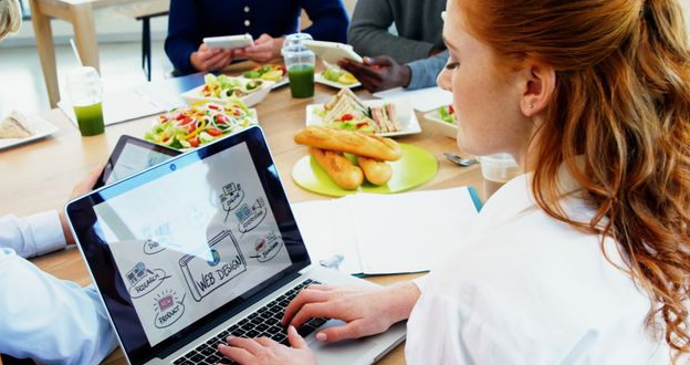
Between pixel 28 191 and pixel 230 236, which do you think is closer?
pixel 230 236

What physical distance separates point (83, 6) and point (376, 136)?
7.35 ft

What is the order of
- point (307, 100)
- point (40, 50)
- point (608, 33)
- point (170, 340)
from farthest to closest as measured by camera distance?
point (40, 50) > point (307, 100) > point (170, 340) > point (608, 33)

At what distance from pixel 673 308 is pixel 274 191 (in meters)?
0.54

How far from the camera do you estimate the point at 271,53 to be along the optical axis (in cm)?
215

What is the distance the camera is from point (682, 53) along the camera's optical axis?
0.64m

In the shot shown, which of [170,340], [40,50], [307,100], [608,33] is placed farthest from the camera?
[40,50]

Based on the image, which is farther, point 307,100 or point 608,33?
point 307,100

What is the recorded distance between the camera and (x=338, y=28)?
250 cm

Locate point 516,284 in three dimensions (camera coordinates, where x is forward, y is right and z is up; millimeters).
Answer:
(612, 160, -95)

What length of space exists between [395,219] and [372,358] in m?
0.40

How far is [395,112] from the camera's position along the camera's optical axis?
1.58m

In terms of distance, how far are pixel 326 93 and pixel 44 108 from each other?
3.16 meters

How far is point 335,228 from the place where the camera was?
3.84 ft

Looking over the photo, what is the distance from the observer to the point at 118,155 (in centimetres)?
121

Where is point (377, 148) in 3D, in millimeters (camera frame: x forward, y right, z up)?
(1362, 68, 70)

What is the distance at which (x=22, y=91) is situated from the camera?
4648mm

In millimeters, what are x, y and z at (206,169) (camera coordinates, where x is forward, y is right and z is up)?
(900, -190, 17)

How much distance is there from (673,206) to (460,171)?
722mm

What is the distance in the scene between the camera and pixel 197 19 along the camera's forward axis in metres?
2.49

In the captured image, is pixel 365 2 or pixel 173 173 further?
pixel 365 2

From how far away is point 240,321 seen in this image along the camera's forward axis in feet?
2.90

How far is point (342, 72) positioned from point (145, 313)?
126 centimetres
